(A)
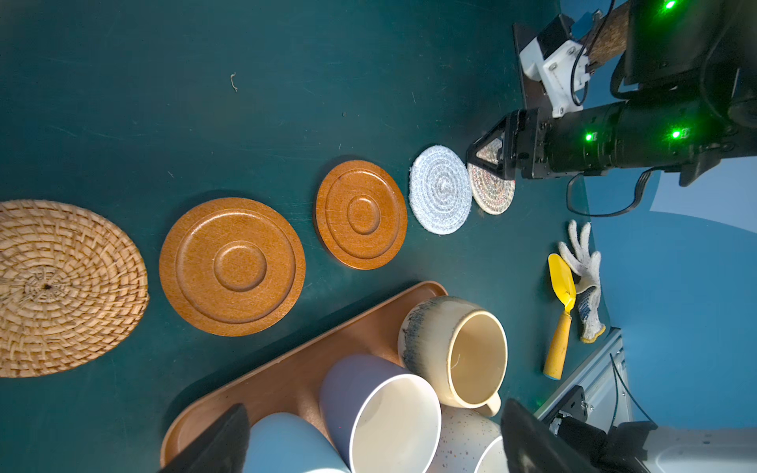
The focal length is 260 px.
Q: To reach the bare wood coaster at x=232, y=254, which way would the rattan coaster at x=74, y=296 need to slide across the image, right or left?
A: right
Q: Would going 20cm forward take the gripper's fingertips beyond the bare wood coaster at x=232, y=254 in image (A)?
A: yep
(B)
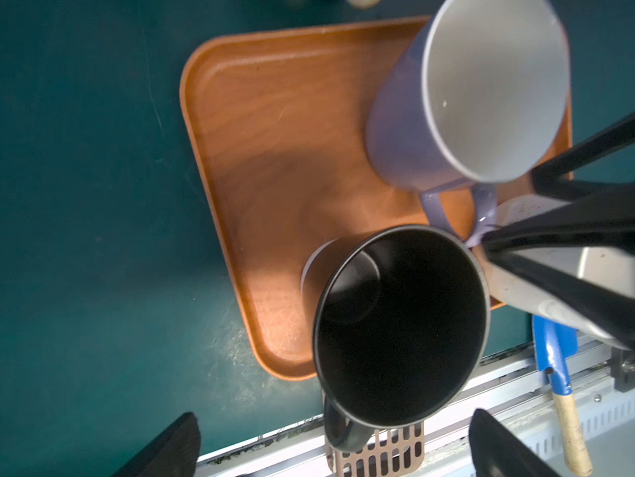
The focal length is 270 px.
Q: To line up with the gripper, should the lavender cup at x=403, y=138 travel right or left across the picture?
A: left
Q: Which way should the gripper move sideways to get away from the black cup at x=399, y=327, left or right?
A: left
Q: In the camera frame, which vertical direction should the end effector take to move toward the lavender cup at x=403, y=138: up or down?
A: up
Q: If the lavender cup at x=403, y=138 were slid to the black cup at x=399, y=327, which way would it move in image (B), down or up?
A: down
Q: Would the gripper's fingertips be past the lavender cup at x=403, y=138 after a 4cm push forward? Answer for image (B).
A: nope
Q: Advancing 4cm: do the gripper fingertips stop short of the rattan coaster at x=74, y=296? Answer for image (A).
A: yep
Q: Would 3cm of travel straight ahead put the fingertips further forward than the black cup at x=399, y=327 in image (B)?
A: nope
